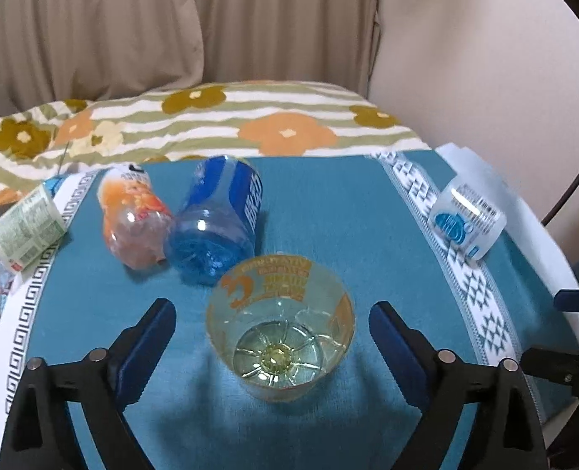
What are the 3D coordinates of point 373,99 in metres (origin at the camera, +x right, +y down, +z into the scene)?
(0.476, -0.744, 1.229)

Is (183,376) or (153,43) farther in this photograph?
(153,43)

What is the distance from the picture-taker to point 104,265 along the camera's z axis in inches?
7.44

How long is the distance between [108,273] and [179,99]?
924mm

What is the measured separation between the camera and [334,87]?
3.703ft

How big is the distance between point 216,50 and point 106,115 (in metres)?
0.643

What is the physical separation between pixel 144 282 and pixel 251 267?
4.87 inches

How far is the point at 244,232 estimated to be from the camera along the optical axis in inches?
6.63

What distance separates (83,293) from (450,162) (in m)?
0.522

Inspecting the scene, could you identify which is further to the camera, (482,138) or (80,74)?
(80,74)

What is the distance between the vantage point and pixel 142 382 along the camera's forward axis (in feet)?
0.222

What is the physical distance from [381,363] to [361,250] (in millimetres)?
105

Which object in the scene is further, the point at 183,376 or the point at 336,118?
the point at 336,118

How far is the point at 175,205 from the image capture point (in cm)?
24.6

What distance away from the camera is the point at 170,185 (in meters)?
0.266

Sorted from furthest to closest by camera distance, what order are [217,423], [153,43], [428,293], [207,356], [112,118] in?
[153,43] → [112,118] → [428,293] → [207,356] → [217,423]

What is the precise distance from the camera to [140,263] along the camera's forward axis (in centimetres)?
17.7

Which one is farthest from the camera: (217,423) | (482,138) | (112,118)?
(112,118)

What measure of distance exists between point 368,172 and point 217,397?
0.296 m

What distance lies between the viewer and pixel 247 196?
0.187 meters

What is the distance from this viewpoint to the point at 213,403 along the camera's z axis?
13.3 centimetres

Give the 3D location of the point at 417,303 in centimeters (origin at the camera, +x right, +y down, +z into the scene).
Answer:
(11.1, 5.8, 19.5)

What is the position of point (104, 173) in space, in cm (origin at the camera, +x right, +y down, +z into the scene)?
(-25.0, -8.4, 27.6)
